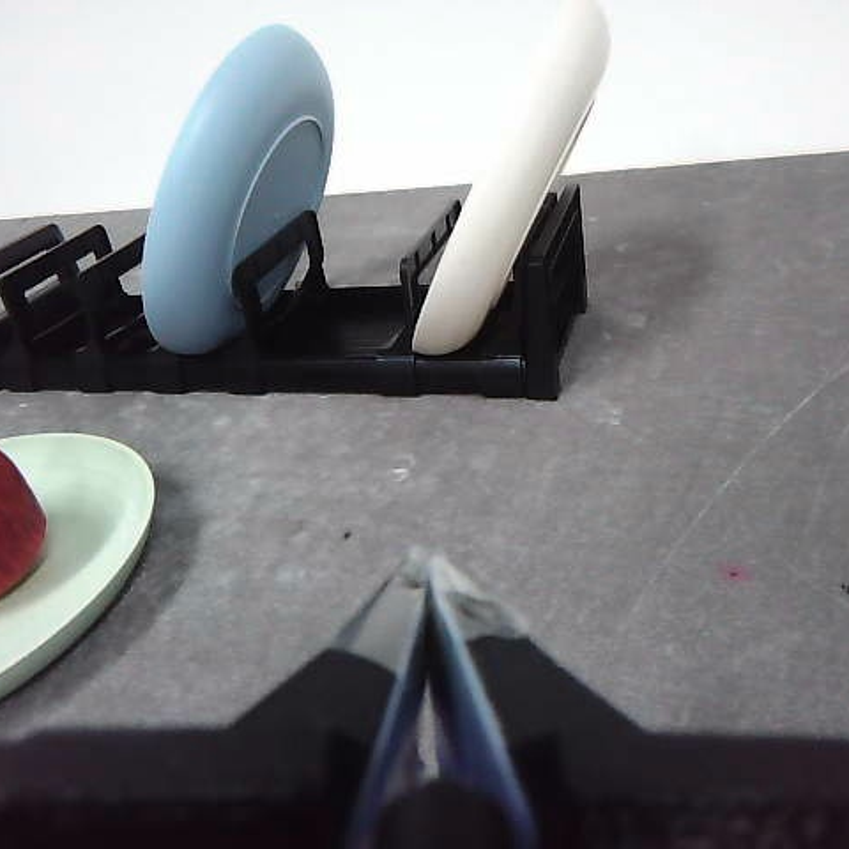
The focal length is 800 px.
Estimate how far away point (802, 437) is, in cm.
35.4
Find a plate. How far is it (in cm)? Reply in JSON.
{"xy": [248, 163], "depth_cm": 39.8}
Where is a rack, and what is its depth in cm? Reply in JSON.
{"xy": [68, 331], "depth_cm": 54.5}
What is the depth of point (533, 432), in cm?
39.4
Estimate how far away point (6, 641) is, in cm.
32.3
